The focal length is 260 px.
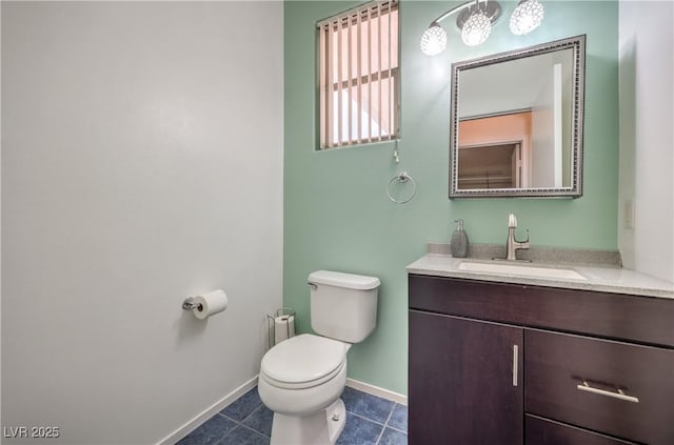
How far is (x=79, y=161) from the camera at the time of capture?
38.3 inches

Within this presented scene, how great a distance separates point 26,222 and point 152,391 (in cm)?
86

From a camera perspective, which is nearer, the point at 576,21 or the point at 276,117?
the point at 576,21

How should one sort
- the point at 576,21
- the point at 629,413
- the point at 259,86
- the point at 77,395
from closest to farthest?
the point at 629,413 → the point at 77,395 → the point at 576,21 → the point at 259,86

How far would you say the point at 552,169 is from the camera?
48.3 inches

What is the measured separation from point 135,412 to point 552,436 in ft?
5.33

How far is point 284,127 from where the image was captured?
196cm

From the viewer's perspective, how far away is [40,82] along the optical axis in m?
0.89

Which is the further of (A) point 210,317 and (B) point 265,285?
(B) point 265,285

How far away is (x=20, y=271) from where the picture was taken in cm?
85

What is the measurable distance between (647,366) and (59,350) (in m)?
1.91

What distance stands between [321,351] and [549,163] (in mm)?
1410

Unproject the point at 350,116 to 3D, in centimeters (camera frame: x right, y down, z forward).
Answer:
(9, -72, 179)

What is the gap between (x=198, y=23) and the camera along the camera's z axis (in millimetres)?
1367

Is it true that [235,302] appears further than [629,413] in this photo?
Yes

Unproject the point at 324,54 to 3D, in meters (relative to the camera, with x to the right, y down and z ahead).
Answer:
(-0.09, -1.19, 1.87)

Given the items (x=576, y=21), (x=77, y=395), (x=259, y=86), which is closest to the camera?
(x=77, y=395)

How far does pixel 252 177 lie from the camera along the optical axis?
5.62ft

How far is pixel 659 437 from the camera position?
775mm

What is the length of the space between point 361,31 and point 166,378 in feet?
7.51

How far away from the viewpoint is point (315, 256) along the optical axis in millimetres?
1850

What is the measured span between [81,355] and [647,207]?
2168 mm

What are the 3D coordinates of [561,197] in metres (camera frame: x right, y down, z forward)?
(1.03, -0.12, 1.21)
